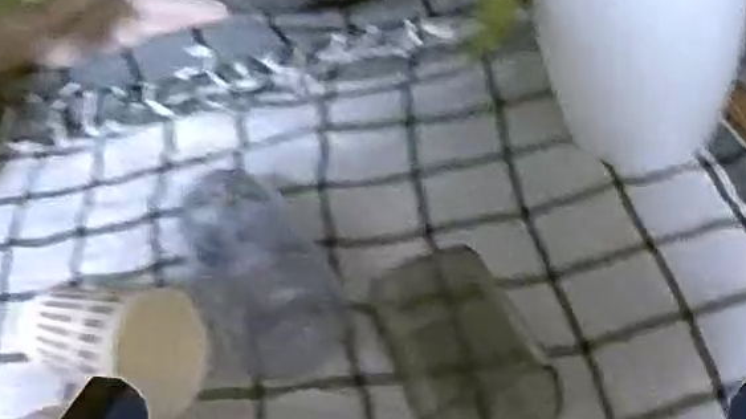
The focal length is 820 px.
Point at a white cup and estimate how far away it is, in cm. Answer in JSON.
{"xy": [147, 338], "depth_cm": 39.6}
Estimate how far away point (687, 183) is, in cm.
49.4
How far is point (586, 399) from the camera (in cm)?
39.4
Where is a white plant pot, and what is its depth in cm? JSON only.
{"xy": [640, 39], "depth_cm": 43.9}
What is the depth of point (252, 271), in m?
0.403
